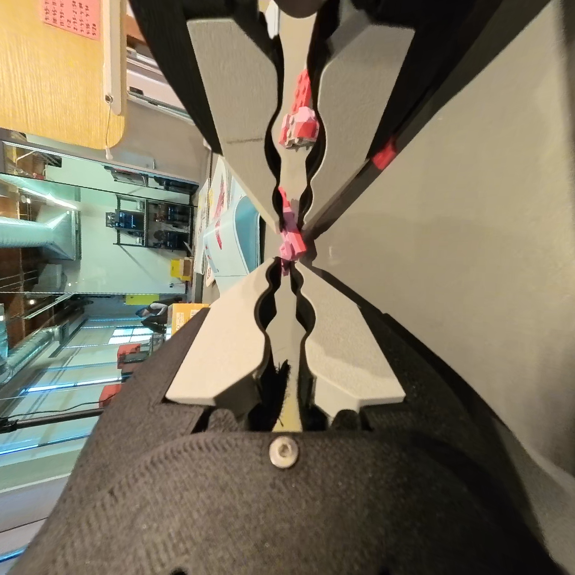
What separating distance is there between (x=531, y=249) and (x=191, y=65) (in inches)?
4.43

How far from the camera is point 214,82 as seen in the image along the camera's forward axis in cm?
7.9

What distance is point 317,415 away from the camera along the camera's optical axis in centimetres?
14.3

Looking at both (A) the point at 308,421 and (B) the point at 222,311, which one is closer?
(B) the point at 222,311

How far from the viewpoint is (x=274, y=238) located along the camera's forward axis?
206 mm

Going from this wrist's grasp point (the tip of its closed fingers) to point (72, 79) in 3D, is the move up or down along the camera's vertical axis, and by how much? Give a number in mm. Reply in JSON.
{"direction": "up", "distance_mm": 319}

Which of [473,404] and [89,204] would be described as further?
[89,204]

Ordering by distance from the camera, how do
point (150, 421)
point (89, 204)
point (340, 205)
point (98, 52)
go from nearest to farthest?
point (150, 421), point (340, 205), point (98, 52), point (89, 204)

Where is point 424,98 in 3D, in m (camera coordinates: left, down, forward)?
(-0.053, -0.073, 0.093)

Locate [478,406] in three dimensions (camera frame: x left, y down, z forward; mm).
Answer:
(-58, 37, 74)

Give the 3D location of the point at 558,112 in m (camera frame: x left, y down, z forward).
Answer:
(-0.069, -0.044, 0.061)

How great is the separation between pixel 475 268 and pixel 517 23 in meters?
0.070

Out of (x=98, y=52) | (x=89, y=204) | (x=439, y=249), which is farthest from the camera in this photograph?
(x=89, y=204)

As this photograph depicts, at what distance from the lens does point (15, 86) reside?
380 mm

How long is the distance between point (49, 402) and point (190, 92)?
230.71 inches

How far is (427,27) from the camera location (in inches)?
2.67

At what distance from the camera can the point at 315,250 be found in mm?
152

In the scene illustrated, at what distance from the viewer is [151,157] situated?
11.924 feet

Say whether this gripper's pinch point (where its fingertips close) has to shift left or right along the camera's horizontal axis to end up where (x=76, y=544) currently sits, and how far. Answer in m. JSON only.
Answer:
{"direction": "left", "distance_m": 0.034}

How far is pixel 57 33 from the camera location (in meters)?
0.368

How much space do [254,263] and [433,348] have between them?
0.174 metres

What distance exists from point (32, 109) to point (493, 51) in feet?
2.011

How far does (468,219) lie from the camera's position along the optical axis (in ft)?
0.256

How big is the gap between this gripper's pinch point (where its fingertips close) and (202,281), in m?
0.409

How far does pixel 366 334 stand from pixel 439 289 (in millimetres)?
30

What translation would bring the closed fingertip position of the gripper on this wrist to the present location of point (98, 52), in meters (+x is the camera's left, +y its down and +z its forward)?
(0.300, -0.357, 0.231)

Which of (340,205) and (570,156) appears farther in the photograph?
(340,205)
